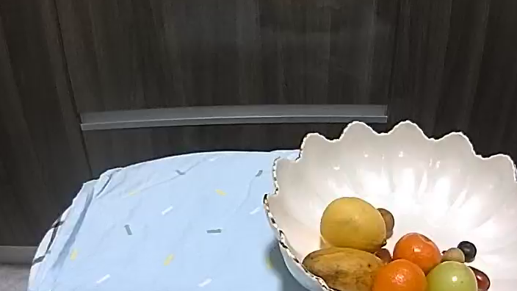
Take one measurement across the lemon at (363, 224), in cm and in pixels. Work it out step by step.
Actual size ≈ 6.0 cm
Edge pixels: (321, 218), (386, 228)
Size in the image = √((386 − 321)² + (228 − 218)²) = 66 px
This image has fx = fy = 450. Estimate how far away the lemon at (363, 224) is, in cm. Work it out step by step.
Depth = focal length × actual size / size in the image = 450 × 6.0 / 66 = 40.9 cm
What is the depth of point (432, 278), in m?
0.336
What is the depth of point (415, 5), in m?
0.672
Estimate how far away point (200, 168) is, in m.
0.553
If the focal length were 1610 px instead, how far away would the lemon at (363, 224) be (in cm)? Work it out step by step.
Depth = focal length × actual size / size in the image = 1610 × 6.0 / 66 = 146.4 cm
